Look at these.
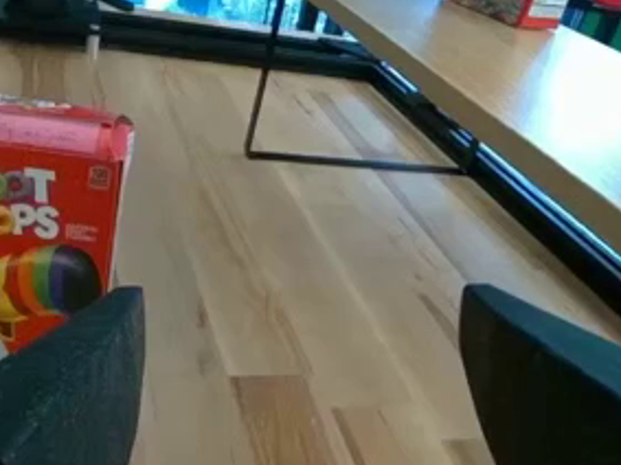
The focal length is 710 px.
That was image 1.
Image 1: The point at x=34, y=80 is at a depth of 580 millimeters.
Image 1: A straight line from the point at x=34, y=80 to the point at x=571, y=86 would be 430 millimeters long.
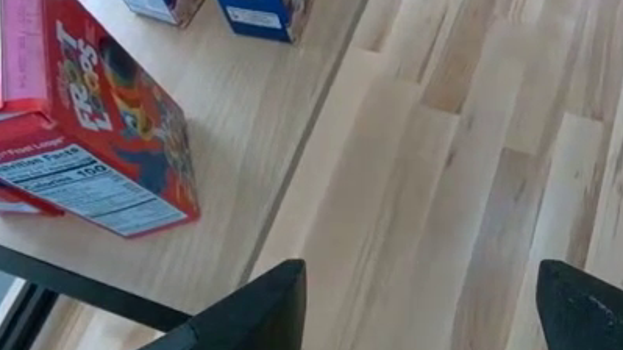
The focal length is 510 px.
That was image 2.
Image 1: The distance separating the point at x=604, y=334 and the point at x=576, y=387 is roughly 412 millimeters.
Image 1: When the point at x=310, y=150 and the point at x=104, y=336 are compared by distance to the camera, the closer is the point at x=104, y=336.
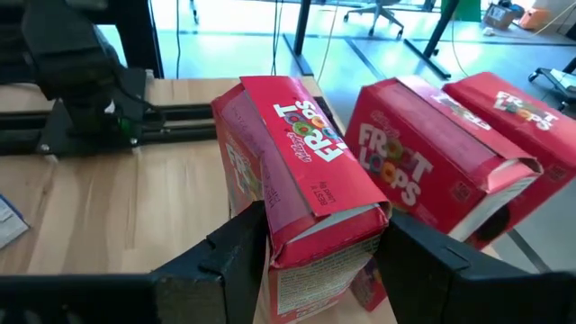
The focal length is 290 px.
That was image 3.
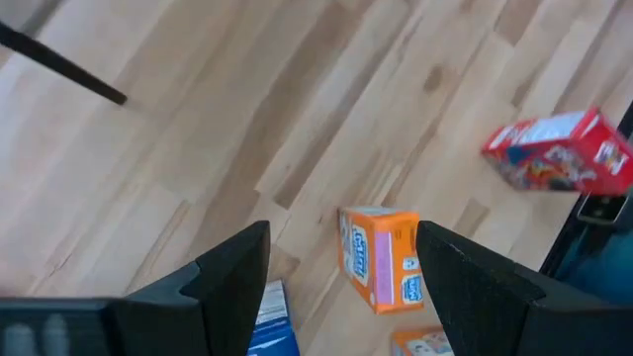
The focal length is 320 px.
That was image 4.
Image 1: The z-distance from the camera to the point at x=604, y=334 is 459 millimeters.
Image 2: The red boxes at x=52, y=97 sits 190 millimeters from the camera.
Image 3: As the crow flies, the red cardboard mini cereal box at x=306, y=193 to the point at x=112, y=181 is 406 millimeters.
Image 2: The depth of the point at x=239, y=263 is 278 millimeters.
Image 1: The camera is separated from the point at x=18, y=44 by 644 millimeters.
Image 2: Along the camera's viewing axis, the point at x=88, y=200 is 242 millimeters out.
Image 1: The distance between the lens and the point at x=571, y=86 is 357 millimeters.
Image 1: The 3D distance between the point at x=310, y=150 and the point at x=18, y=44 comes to 301 millimeters.
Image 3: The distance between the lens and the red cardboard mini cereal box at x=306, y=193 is 78 millimeters.
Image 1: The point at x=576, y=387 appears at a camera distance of 78 millimeters.
